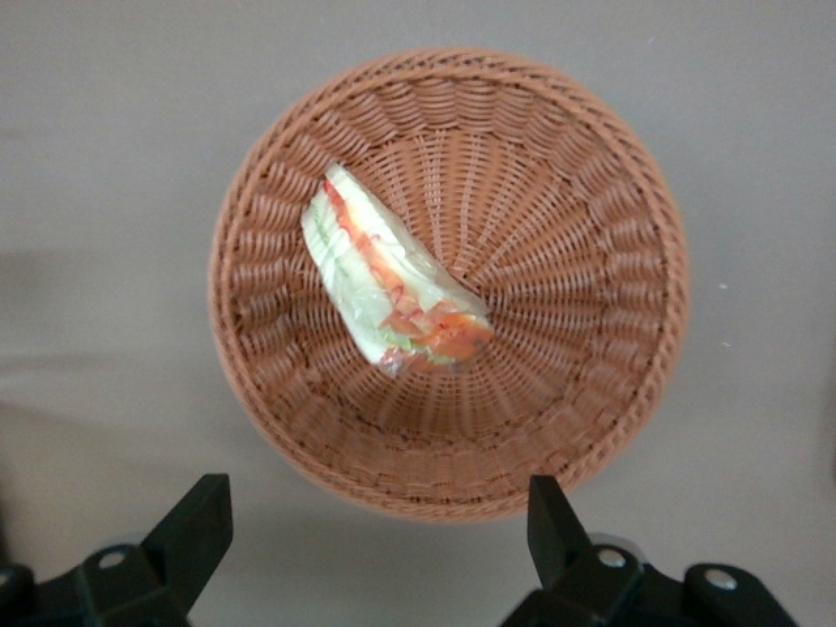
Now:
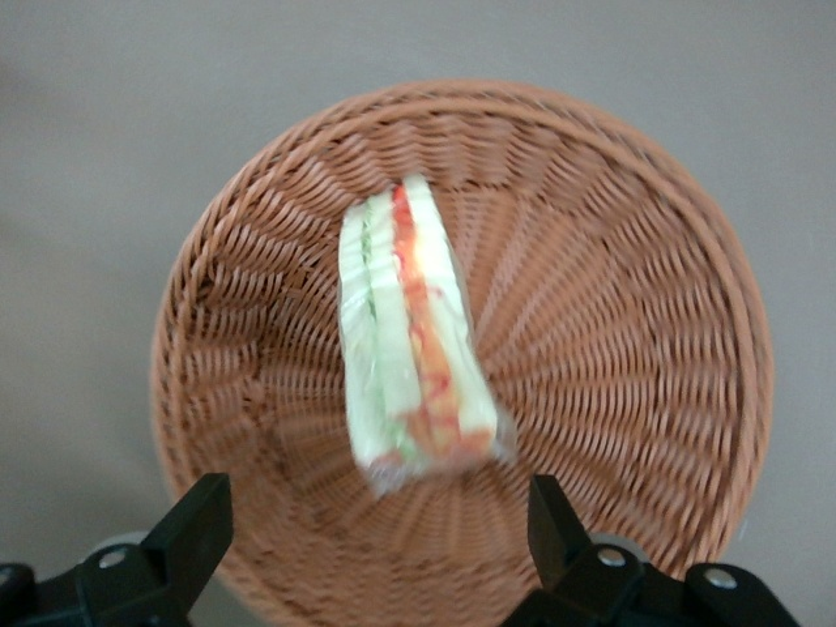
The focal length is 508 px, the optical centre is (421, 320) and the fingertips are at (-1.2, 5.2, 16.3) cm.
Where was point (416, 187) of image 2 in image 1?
[335, 175]
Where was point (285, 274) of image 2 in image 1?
[287, 285]
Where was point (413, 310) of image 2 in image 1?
[366, 256]
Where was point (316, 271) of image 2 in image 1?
[305, 270]
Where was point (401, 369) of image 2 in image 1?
[371, 294]
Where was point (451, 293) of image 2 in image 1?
[384, 232]
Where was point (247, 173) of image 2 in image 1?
[220, 231]
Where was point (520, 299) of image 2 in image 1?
[454, 211]
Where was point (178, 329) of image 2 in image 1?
[237, 357]
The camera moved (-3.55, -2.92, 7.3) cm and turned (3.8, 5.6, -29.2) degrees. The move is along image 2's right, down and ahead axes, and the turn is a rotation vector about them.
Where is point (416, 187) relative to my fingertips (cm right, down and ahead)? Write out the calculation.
Same point in image 1: (335, 175)
Lens distortion: small
Corrected for the turn = (335, 175) rotated by (-3.8, -5.6, 29.2) degrees = (361, 172)
Parallax in x = 361 - 416 = -55 px
Pixels from centre = 361 - 421 = -60 px
Depth = (focal length × move right - pixels from centre × move ahead) / parallax = (508 × (-3.55) - (-60) × 7.3) / (-55) = (-1803.4 - (-438)) / (-55) = -1365.4 / (-55) = 24.8 cm
Right of the camera = (x - centre x) × depth / focal length = (416 - 421) × 24.8 / 508 = -0.2 cm
Down from the camera = (y - centre y) × depth / focal length = (187 - 320) × 24.8 / 508 = -6.5 cm
Offset = (right, down, depth) - fingertips = (-0.2, -6.5, 24.8) - (-1.2, 5.2, 16.3) = (1.0, -11.7, 8.5) cm
Is that point where the fingertips would close? no
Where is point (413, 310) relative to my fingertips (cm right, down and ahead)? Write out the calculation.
Same point in image 1: (366, 256)
Lens distortion: small
Corrected for the turn = (366, 256) rotated by (-3.8, -5.6, 29.2) degrees = (348, 257)
Parallax in x = 348 - 413 = -65 px
Pixels from centre = 348 - 421 = -73 px
Depth = (focal length × move right - pixels from centre × move ahead) / parallax = (508 × (-3.55) - (-73) × 7.3) / (-65) = (-1803.4 - (-532.9)) / (-65) = -1270.5 / (-65) = 19.5 cm
Right of the camera = (x - centre x) × depth / focal length = (413 - 421) × 19.5 / 508 = -0.3 cm
Down from the camera = (y - centre y) × depth / focal length = (310 - 320) × 19.5 / 508 = -0.4 cm
Offset = (right, down, depth) - fingertips = (-0.3, -0.4, 19.5) - (-1.2, 5.2, 16.3) = (0.9, -5.6, 3.2) cm
Is that point where the fingertips would close? no
